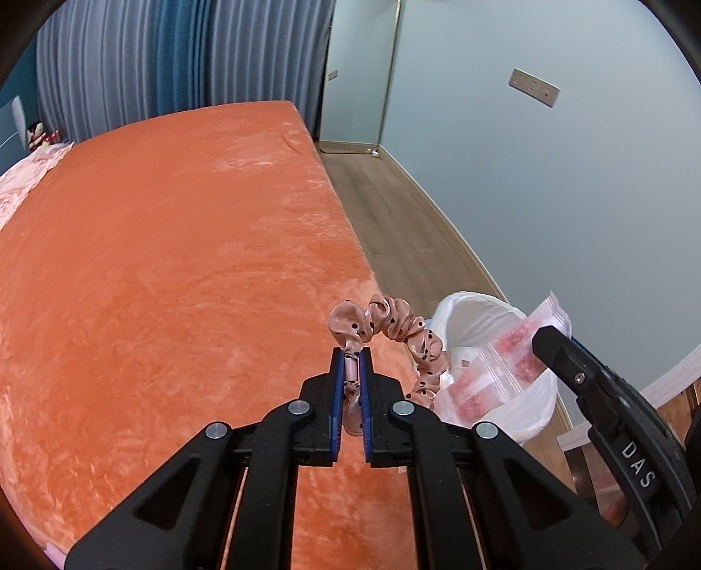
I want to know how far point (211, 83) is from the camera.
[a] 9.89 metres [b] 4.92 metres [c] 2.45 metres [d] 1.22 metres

d

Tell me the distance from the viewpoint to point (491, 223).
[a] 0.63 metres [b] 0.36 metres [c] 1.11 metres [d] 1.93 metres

c

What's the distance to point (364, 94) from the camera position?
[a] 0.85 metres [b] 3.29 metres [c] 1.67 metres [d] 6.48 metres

c

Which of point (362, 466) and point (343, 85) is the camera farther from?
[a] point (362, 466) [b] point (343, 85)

b

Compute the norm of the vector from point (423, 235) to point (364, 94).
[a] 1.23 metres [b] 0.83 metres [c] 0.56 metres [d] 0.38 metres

a

